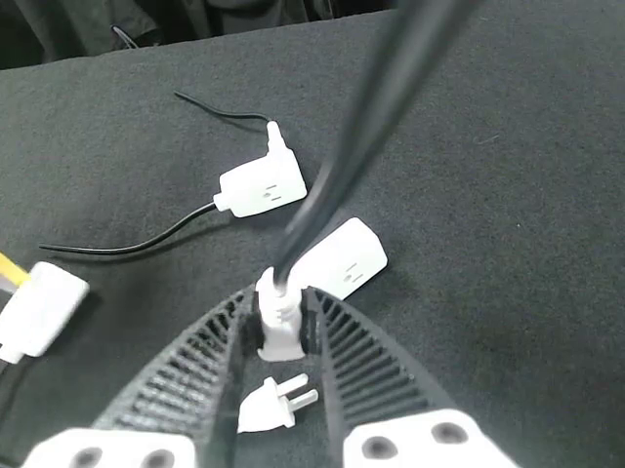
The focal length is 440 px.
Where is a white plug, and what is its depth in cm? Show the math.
Location: (268, 182)
Edge pixels: (220, 184), (294, 157)
Apparent span = √((294 - 220)² + (184 - 157)²) = 79 px
Physical span ≈ 4.8 cm
Distance = focal length × physical span / apparent span = 440 × 4.8 / 79 = 26.7 cm
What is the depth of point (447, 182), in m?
0.252
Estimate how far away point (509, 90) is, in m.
0.278
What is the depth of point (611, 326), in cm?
19.3
